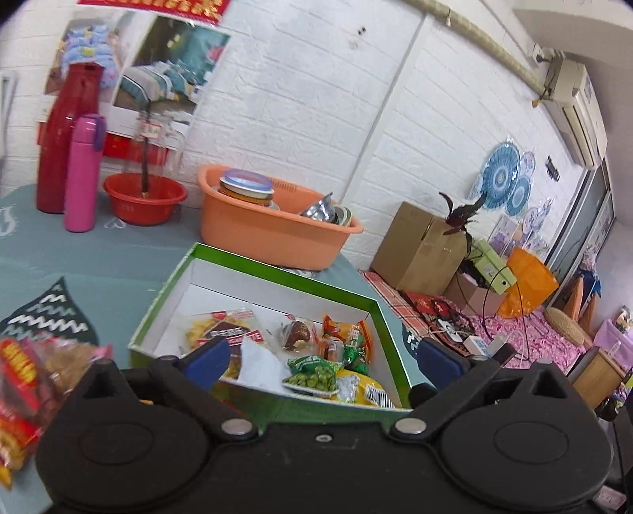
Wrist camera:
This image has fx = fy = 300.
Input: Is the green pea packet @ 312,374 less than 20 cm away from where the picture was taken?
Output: No.
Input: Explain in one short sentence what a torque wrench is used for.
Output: It tightens bolts or nuts to a set torque.
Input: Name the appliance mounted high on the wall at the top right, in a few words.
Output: An air conditioner
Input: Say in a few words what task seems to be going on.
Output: Sorting snack packets into a box
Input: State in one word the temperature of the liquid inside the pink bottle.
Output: Unknown
